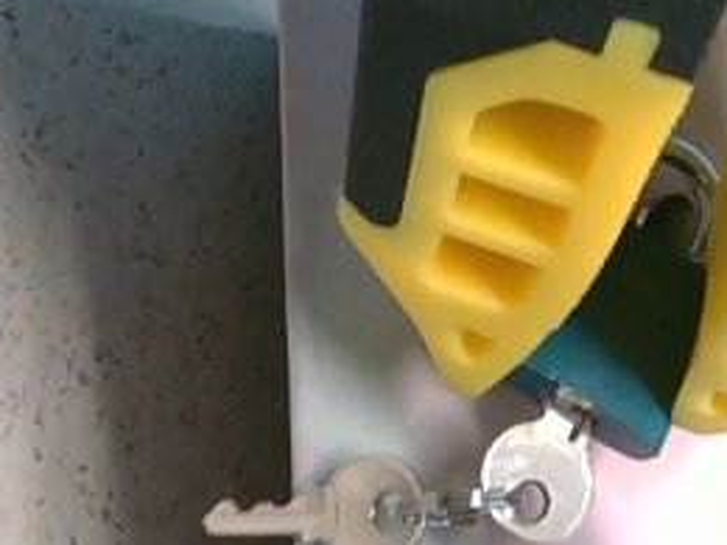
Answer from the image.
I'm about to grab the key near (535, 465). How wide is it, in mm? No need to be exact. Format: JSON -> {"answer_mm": 13}
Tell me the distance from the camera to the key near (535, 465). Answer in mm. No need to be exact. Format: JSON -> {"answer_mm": 128}
